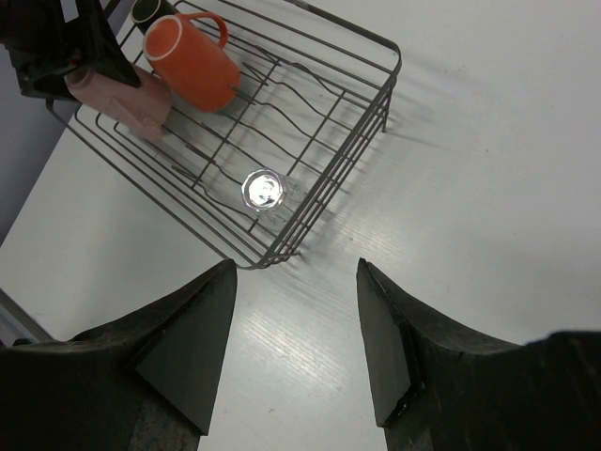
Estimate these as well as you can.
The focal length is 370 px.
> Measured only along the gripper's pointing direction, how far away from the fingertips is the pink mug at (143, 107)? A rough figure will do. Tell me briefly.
Looks like 337 mm.
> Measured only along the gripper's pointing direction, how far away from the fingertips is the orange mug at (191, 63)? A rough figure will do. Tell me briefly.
Looks like 331 mm.
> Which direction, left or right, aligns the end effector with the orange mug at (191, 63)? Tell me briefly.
My answer: left.
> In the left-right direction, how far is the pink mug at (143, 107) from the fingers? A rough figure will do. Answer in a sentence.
That's 211 mm left.
